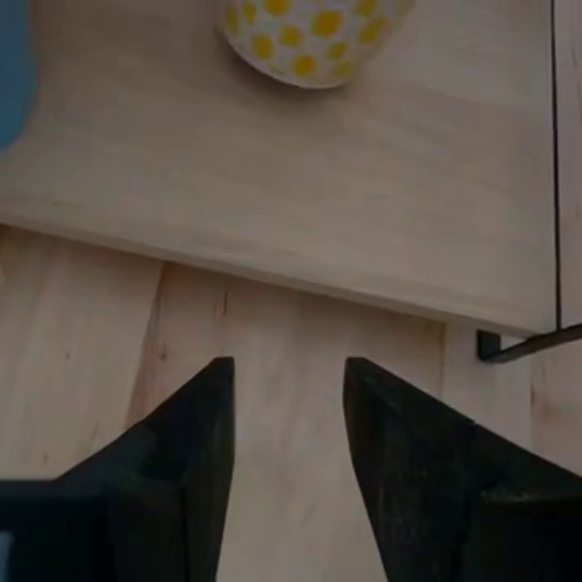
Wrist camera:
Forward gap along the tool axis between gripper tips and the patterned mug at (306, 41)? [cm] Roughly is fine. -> 11
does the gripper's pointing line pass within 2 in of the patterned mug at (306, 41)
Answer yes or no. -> No
